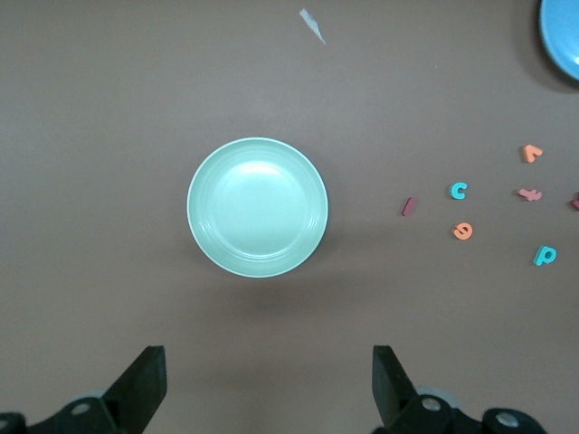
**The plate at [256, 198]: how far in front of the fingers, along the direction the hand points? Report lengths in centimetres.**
Around 35 centimetres

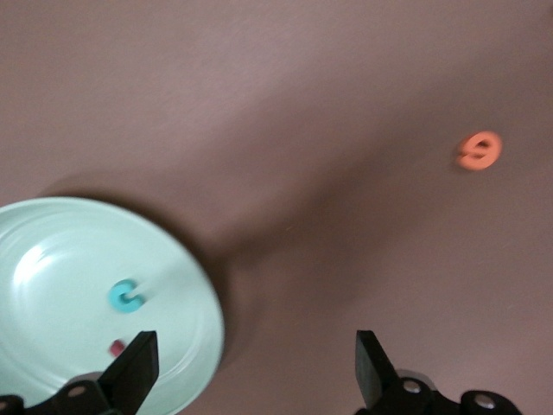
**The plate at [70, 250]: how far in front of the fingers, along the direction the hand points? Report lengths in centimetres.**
Around 8 centimetres

